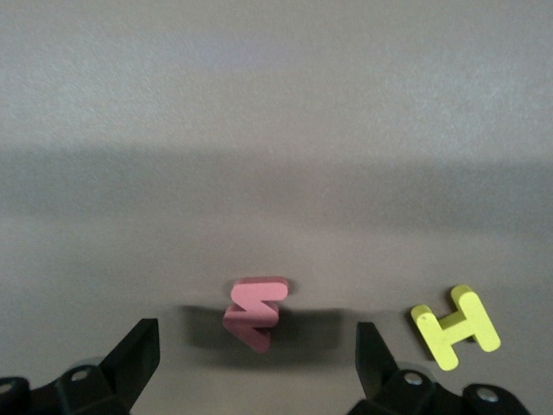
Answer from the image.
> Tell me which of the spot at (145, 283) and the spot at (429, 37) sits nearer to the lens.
The spot at (429, 37)
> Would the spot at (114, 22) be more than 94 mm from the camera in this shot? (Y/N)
Y
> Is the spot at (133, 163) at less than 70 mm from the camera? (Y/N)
N
